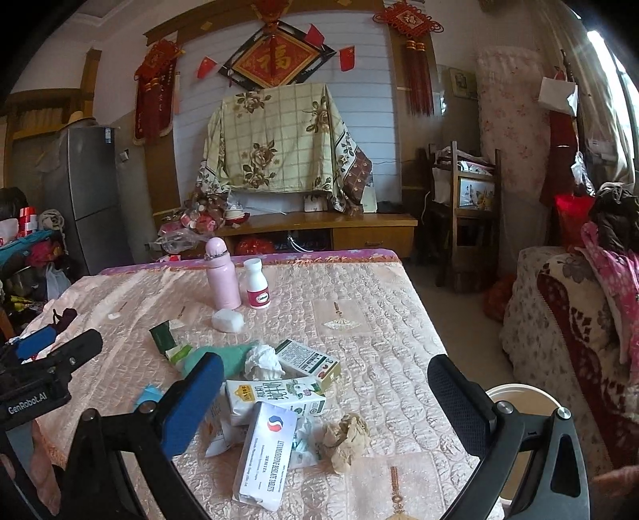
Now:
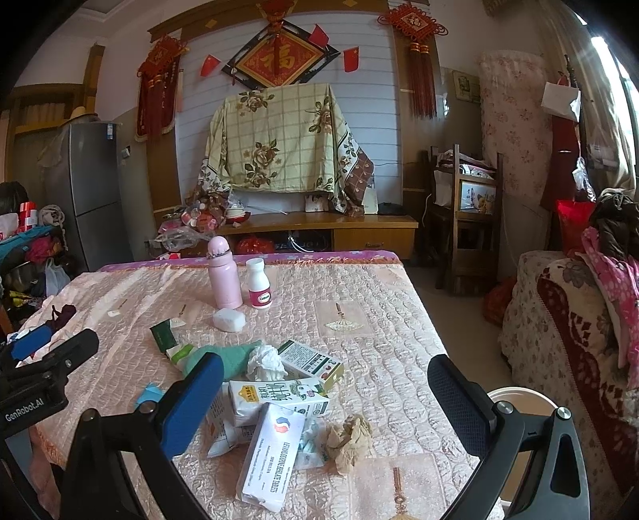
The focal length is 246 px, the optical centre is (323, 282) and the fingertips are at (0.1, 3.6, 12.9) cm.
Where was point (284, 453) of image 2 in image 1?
[278, 452]
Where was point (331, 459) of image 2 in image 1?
[327, 458]
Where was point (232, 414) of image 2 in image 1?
[228, 413]
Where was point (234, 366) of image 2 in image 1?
[232, 366]
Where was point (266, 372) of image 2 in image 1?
[263, 371]
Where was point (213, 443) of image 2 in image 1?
[210, 442]
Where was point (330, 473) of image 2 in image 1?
[327, 472]
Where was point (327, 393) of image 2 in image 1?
[324, 392]
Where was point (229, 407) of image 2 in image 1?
[225, 406]
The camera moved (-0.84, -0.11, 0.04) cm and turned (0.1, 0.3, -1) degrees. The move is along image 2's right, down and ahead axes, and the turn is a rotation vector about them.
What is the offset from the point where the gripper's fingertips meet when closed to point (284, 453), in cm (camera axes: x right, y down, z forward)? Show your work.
Same point in image 1: (278, 452)
Lens distortion: significant, but it mostly cancels in the depth
Corrected for the turn = (278, 452) rotated by (-0.1, -0.3, 1) degrees = (274, 452)
Disparity in x = 274 - 284 = -10 px
Pixels from centre = 274 - 323 = -49 px
Depth = (focal length * move right - pixels from centre * move ahead) / disparity = (246 * (-0.84) - (-49) * 0.04) / (-10) = (-206.64 - (-1.96)) / (-10) = -204.68 / (-10) = 20.5 cm
Right of the camera ~ -4.0 cm
Down from the camera ~ 17.5 cm
Offset = (right, down, depth) - fingertips = (-4.0, 17.5, 20.5) - (0.1, 3.6, 12.9) = (-4.1, 13.9, 7.6) cm
Between the fingers? no
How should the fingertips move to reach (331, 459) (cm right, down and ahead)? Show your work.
Same point in image 1: (327, 458)
Lens distortion: too large to triangulate
Depth ~ 23.4 cm
Right of the camera ~ 1.0 cm
Down from the camera ~ 20.8 cm
Offset = (right, down, depth) - fingertips = (1.0, 20.8, 23.4) - (0.1, 3.6, 12.9) = (0.9, 17.2, 10.5) cm
Between the fingers? no
